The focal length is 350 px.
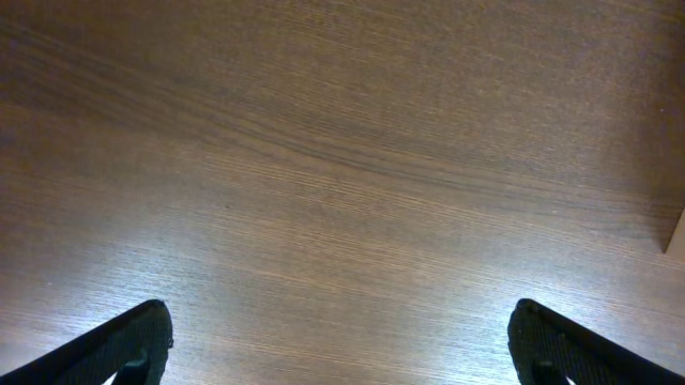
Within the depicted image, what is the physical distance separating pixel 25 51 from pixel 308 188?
23.8cm

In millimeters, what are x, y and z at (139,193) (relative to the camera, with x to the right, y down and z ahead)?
(-169, 0, 285)

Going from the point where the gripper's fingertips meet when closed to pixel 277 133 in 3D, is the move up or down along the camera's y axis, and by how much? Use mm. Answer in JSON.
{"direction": "up", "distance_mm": 82}

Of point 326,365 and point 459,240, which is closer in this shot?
point 459,240

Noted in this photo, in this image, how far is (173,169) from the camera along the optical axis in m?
0.28

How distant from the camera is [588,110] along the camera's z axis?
0.27m

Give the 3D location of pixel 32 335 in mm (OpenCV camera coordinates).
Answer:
(-282, 129, 312)

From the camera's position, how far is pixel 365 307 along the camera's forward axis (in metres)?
0.31

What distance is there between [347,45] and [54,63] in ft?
0.74

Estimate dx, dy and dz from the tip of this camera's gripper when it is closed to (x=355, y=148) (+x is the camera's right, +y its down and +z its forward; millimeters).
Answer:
(10, -70, 184)

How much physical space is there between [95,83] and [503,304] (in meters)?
0.39

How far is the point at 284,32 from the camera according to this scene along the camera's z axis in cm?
26.0

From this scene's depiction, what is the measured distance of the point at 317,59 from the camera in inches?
10.41

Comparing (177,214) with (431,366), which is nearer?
(177,214)

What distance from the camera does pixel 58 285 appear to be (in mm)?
302

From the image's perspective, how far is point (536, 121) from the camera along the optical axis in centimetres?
27.6

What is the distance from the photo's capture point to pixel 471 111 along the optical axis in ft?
0.90

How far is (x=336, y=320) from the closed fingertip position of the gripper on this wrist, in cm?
23.1

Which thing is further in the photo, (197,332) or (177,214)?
(197,332)

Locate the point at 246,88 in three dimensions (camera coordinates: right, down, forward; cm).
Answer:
(-7.5, -8.2, 26.8)

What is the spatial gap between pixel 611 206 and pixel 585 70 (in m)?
0.12

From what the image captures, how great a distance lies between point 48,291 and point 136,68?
212 mm

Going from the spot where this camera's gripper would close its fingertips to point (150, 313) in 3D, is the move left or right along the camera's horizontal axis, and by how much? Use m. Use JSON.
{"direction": "left", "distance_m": 0.047}

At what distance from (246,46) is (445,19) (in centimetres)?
15.1

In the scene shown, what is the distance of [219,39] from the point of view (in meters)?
0.26
